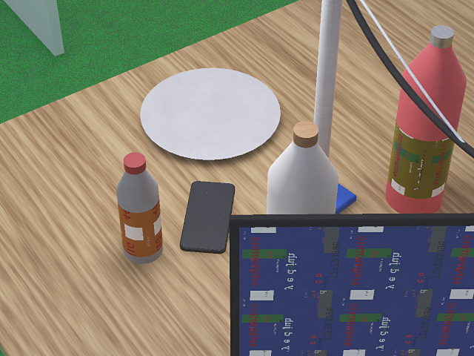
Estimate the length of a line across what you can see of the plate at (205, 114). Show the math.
Actual size ≈ 23.0 cm
Endpoints: (141, 114), (280, 114)
Size in the image = 280 - 141 = 139 px
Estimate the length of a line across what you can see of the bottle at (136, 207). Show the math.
Actual size ≈ 5.6 cm
Endpoints: (118, 209), (159, 206)
Size in the image = √((159 - 118)² + (209 - 206)²) = 41 px
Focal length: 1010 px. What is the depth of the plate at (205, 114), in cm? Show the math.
Distance = focal length × actual size / size in the image = 1010 × 23.0 / 139 = 167.1 cm
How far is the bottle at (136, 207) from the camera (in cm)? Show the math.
Distance = focal length × actual size / size in the image = 1010 × 5.6 / 41 = 138.0 cm
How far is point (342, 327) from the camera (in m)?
1.01
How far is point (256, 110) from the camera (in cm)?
168.8
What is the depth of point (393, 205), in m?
1.53
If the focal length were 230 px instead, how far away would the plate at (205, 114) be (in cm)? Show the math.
Distance = focal length × actual size / size in the image = 230 × 23.0 / 139 = 38.1 cm
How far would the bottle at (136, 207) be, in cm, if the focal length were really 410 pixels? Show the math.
Distance = focal length × actual size / size in the image = 410 × 5.6 / 41 = 56.0 cm
